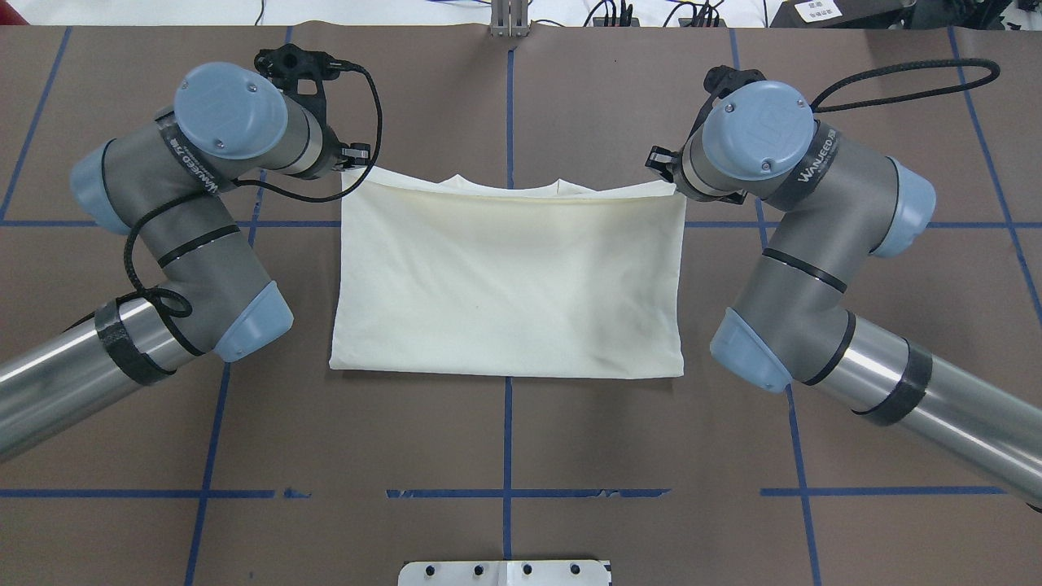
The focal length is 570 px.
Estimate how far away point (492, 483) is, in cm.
76.1
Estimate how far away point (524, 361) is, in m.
0.799
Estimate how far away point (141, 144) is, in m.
0.478
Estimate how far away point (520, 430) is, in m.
0.787
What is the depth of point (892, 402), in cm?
46.8
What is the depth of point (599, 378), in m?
0.811
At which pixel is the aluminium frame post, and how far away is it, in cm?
(509, 18), 99.1 cm
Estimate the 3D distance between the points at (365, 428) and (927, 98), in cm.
107.4
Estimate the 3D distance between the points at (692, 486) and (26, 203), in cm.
109.0
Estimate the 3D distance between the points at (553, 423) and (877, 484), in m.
0.443
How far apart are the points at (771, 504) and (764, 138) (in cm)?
52.8
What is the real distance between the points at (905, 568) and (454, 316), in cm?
68.0
